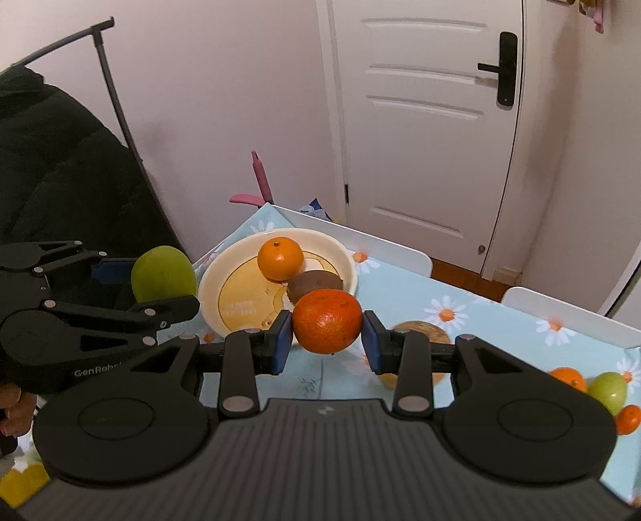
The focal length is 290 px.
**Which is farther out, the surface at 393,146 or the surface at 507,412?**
It's the surface at 393,146.

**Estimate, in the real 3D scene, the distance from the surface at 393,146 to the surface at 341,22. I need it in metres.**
~0.60 m

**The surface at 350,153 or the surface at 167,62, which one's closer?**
The surface at 167,62, I think.

